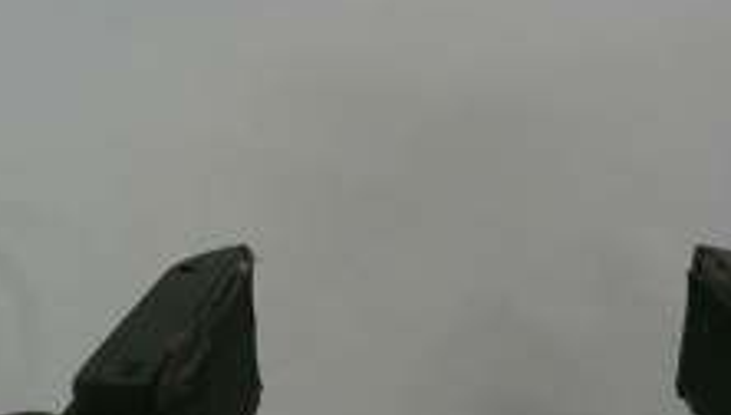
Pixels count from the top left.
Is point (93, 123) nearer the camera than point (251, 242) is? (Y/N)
N

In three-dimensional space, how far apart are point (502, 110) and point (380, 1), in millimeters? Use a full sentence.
A string stretched from point (502, 110) to point (380, 1) would measure 49 mm.

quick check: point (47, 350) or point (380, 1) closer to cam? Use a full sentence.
In the comparison between point (47, 350) and point (380, 1), the closer to the camera is point (47, 350).

